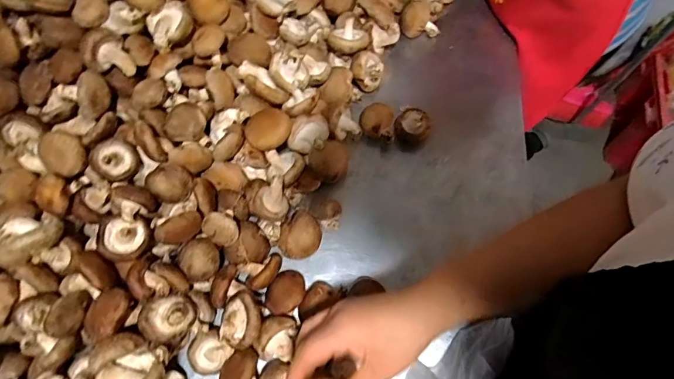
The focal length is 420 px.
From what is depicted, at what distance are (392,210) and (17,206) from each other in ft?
1.323

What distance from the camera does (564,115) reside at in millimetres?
1421

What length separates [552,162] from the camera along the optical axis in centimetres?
148.0

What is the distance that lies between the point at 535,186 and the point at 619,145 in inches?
11.15

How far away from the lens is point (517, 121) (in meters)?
0.587

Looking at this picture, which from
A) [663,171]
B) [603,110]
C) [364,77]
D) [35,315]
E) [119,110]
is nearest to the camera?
[663,171]

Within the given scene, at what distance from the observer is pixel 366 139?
558mm

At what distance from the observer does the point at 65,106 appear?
0.456 metres

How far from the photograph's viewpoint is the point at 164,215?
0.459m

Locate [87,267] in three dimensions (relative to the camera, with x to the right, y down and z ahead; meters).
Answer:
(-0.241, 0.075, 0.406)

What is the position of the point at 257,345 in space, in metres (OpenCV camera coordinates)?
(-0.080, 0.157, 0.423)

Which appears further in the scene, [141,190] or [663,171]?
[141,190]

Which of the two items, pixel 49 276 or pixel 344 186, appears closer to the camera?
pixel 49 276

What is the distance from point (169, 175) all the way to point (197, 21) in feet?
0.658

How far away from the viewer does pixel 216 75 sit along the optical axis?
1.606 ft

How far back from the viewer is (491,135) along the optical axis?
575mm

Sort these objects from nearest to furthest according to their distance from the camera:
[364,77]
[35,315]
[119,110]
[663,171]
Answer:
[663,171], [35,315], [119,110], [364,77]

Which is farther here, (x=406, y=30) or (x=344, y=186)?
(x=406, y=30)

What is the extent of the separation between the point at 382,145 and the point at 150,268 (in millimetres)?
313

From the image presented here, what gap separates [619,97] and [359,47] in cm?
119.0

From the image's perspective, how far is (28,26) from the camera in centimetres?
45.4

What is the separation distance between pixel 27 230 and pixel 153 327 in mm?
157

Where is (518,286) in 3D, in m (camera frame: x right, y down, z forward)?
(0.145, 0.077, 0.335)
